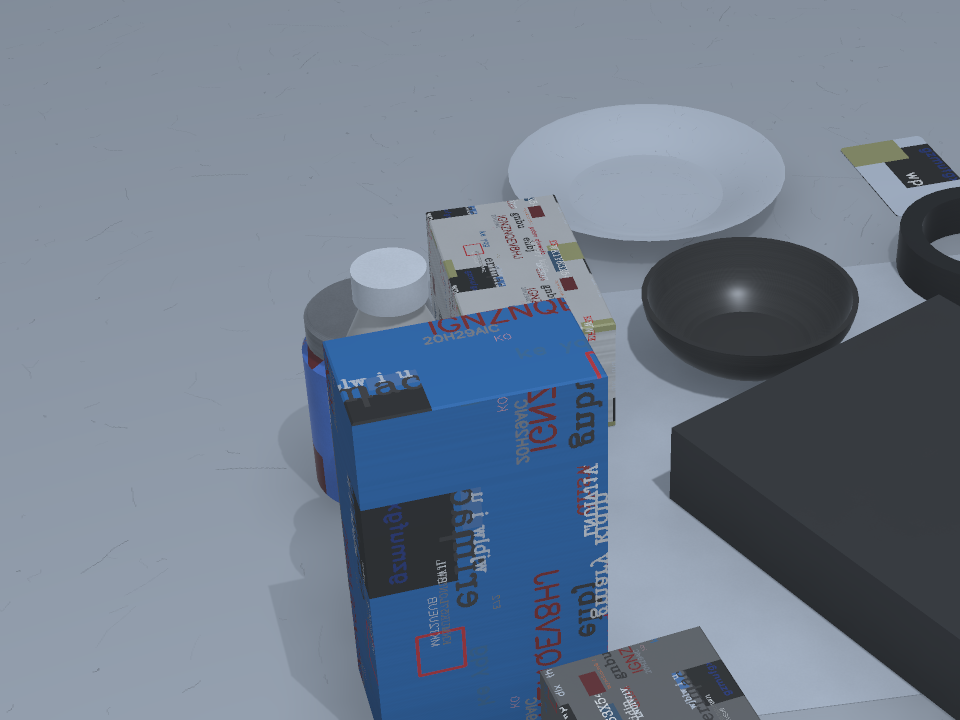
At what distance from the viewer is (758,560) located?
81.7cm

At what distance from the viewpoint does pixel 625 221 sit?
41.79 inches

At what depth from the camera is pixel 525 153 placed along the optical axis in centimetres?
110.2

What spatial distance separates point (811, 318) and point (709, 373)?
7.8 centimetres

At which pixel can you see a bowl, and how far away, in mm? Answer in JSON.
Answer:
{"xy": [748, 305], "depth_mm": 981}

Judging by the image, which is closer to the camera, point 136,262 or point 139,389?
point 139,389

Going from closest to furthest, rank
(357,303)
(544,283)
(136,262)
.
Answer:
1. (357,303)
2. (544,283)
3. (136,262)

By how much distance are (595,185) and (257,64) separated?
294 mm

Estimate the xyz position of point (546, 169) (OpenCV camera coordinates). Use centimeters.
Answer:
(4.0, -11.5, 110.0)

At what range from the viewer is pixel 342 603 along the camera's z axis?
0.813 m

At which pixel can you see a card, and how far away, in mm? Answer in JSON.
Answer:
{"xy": [901, 170], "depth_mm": 1103}

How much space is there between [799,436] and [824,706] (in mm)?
132

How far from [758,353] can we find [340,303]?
0.696 feet

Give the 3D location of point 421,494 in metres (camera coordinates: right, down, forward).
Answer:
(-0.021, 0.049, 0.661)

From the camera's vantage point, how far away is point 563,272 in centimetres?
91.1

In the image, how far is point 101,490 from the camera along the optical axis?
885 millimetres

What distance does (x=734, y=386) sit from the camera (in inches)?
36.70

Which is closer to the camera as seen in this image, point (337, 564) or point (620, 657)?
point (620, 657)

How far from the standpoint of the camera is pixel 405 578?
0.682 metres
